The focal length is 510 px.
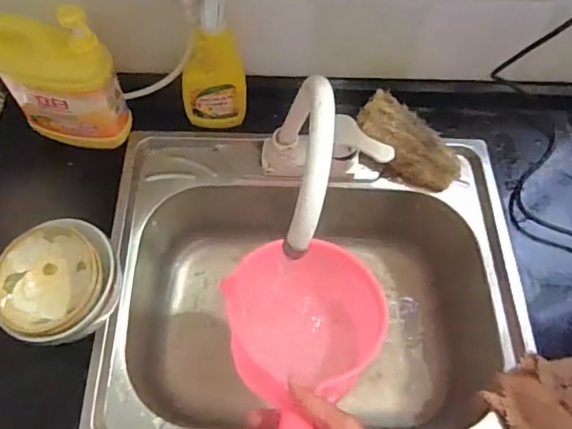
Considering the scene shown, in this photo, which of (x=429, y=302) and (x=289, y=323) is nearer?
(x=289, y=323)

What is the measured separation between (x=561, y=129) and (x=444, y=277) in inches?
11.14

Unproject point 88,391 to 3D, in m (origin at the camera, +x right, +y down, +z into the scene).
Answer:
(-0.222, 0.193, 0.582)

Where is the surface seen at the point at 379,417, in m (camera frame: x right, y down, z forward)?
(0.130, 0.283, 0.781)

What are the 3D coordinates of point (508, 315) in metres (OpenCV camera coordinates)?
(0.273, 0.119, 0.674)

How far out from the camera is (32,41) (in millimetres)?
539

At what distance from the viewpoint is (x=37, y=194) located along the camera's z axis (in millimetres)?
707

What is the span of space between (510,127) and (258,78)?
0.390 m

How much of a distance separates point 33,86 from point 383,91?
1.512 feet

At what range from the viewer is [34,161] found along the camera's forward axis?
2.315 feet

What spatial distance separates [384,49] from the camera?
0.670 m

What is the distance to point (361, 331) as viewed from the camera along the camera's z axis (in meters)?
0.604

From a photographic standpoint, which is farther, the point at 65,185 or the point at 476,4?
the point at 65,185

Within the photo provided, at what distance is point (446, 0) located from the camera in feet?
1.968

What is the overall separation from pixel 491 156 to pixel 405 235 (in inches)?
7.18

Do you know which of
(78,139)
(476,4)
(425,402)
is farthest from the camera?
(425,402)

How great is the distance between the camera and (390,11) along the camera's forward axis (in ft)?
2.036

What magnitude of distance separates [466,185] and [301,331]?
32.2cm

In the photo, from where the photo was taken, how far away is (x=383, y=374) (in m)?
0.780

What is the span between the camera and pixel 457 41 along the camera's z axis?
64.4cm

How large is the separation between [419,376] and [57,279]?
20.25 inches

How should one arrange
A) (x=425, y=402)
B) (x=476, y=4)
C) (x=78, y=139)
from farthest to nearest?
(x=425, y=402) > (x=78, y=139) > (x=476, y=4)
